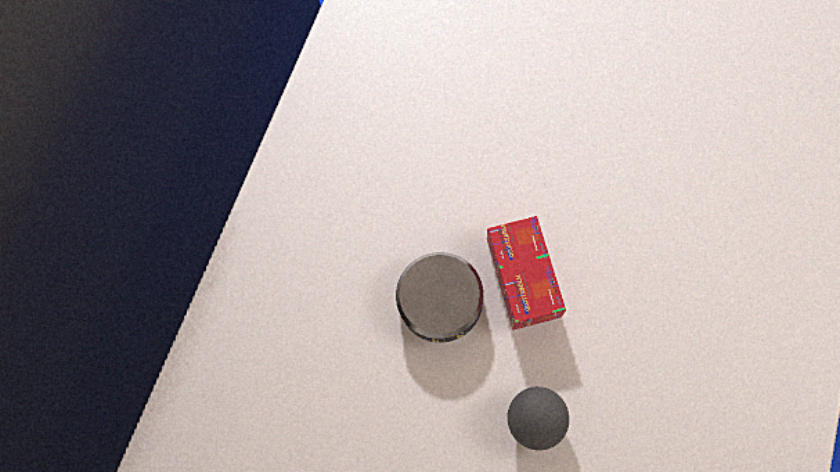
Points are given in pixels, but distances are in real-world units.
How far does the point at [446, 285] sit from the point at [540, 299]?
91 millimeters.
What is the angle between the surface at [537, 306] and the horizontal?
0 deg.
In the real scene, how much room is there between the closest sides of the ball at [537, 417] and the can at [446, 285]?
76 millimeters.
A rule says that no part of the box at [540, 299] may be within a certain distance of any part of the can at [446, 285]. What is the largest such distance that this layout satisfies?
19 millimeters.
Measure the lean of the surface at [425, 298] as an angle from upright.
90 deg.
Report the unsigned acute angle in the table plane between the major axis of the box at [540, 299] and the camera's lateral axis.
76 deg.
